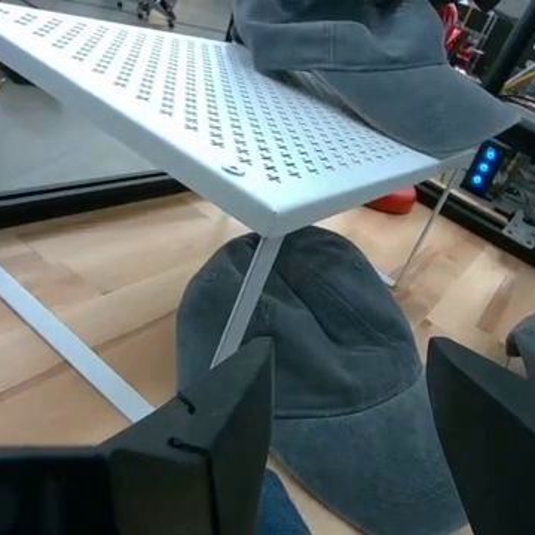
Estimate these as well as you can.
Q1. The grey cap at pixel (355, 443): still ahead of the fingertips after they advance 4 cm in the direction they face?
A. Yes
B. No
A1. A.

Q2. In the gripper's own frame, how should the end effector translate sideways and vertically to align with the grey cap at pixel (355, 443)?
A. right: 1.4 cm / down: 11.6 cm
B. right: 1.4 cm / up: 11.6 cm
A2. A.

